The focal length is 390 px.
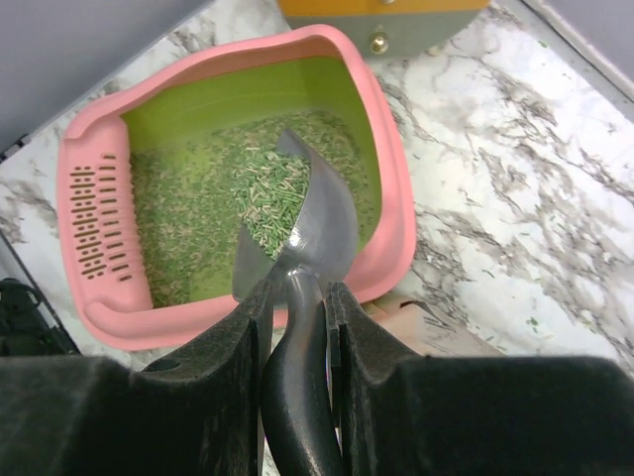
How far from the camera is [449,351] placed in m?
0.296

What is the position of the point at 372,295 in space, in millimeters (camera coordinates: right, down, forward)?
(52, 53, 376)

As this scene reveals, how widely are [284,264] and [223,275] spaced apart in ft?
1.087

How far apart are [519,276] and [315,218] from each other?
377 mm

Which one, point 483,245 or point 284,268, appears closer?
point 284,268

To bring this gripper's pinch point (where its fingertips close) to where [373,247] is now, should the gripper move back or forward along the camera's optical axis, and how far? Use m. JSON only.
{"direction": "forward", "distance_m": 0.160}

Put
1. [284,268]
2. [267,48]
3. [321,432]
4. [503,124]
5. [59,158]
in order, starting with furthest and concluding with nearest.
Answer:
[503,124]
[59,158]
[267,48]
[284,268]
[321,432]

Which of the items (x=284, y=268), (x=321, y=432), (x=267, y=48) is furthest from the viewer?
(x=267, y=48)

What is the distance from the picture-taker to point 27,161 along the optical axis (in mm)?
519

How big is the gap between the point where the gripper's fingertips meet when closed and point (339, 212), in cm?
4.1

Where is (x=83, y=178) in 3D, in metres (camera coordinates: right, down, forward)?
(-0.247, -0.064, 0.406)

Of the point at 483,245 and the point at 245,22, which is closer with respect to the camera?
the point at 483,245

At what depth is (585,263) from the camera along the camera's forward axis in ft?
1.475

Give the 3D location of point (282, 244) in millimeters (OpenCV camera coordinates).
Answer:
(-15, 2, 163)

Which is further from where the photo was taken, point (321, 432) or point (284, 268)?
point (284, 268)

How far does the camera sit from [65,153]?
40.7 cm

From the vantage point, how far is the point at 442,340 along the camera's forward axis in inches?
12.23

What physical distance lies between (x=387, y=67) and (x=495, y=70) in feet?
0.454

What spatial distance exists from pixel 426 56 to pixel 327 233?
0.438 m

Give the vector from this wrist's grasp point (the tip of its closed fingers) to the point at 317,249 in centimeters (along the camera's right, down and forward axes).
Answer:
(0.6, -1.4, 1.3)

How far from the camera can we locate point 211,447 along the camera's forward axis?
2.48 inches

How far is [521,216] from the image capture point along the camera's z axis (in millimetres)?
464

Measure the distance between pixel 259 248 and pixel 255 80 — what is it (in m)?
0.324

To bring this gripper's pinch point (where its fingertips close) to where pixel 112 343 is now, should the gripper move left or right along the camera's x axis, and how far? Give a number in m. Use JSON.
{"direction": "left", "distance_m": 0.200}

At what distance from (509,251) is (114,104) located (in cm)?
46.7

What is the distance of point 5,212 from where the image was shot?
509mm

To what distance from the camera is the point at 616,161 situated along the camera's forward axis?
18.44 inches
